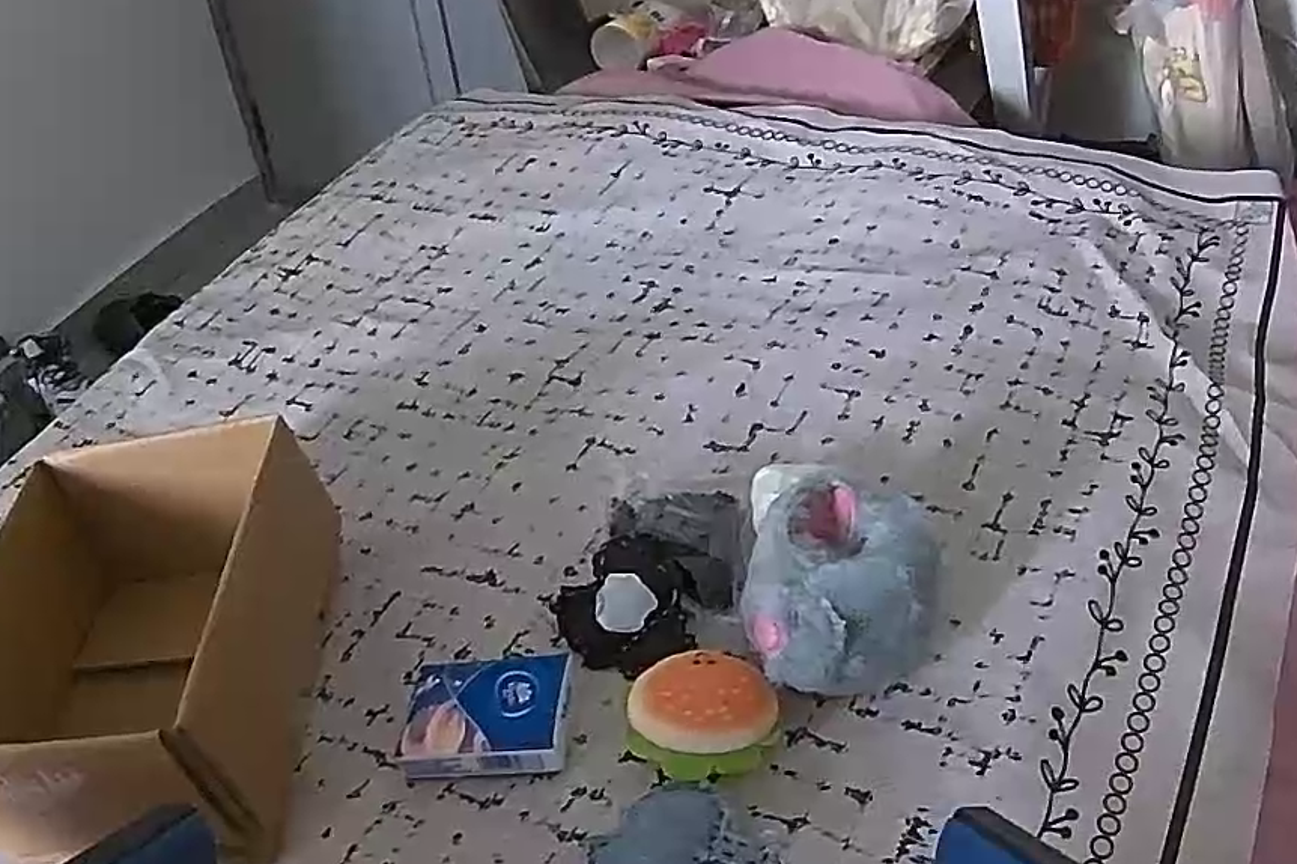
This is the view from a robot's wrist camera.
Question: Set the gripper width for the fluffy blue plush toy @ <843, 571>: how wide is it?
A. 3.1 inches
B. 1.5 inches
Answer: A

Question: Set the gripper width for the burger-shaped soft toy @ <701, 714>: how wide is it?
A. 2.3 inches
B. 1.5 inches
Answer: A

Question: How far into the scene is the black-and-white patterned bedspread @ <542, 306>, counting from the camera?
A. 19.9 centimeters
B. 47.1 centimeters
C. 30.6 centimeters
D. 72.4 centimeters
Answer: D

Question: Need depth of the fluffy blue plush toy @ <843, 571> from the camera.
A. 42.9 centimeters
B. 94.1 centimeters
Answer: A

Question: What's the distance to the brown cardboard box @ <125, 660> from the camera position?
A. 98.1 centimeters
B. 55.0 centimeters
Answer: B

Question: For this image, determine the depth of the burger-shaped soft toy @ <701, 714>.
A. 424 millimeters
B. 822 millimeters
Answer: A

